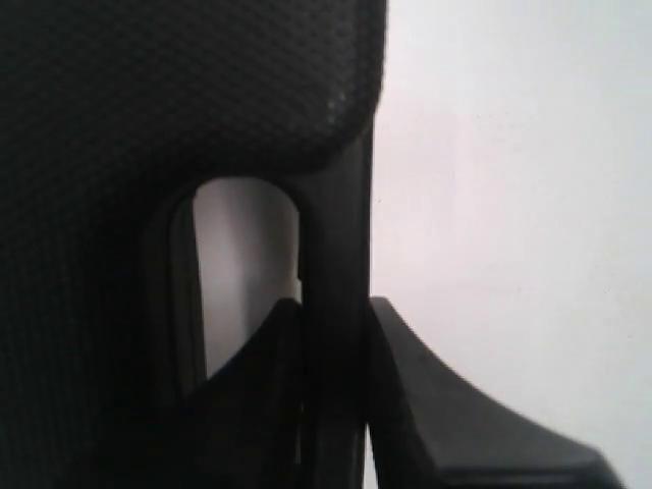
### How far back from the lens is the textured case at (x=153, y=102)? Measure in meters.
about 0.078 m

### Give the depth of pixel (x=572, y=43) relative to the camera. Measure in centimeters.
about 15.0 cm

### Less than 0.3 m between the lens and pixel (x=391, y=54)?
yes

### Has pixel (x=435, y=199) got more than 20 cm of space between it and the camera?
no

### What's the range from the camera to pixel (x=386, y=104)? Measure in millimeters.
about 144 mm

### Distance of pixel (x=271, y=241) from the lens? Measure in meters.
about 0.149 m

